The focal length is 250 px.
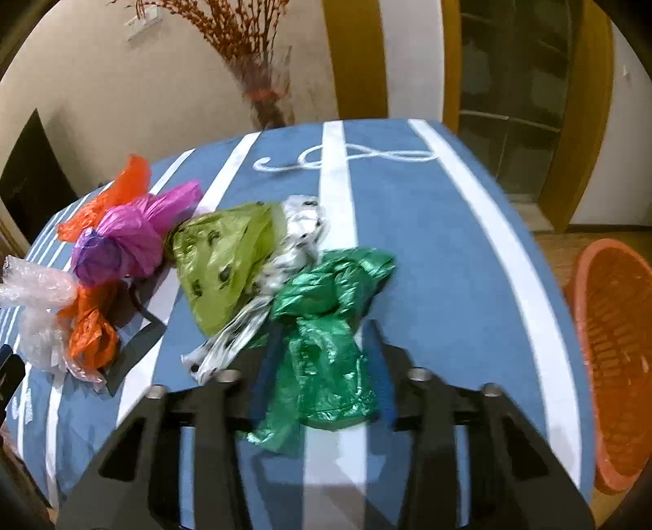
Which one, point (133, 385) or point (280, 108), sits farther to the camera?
point (280, 108)

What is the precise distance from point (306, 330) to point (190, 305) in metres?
0.093

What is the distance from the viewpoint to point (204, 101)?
2.174 ft

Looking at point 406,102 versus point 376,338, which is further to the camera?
point 406,102

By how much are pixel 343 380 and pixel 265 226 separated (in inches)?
3.59

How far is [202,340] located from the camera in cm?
14.0

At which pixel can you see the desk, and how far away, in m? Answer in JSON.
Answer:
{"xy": [428, 228], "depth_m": 0.177}

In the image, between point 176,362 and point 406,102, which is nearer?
point 176,362

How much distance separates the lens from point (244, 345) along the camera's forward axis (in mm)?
117

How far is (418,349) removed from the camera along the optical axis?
0.121 meters

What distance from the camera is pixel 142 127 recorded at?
687mm

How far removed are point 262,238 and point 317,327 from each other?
0.058 metres

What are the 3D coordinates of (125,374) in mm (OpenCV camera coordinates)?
(-143, 78, 124)

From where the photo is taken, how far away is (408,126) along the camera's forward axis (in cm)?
31.6

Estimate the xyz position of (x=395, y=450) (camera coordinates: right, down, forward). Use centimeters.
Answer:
(3.2, 8.6, 9.0)

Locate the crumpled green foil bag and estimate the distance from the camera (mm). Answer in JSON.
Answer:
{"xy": [326, 322], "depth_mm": 118}

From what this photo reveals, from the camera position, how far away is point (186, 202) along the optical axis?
181 mm

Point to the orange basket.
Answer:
(615, 358)

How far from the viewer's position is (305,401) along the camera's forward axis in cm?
10.3

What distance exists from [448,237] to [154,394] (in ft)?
0.632
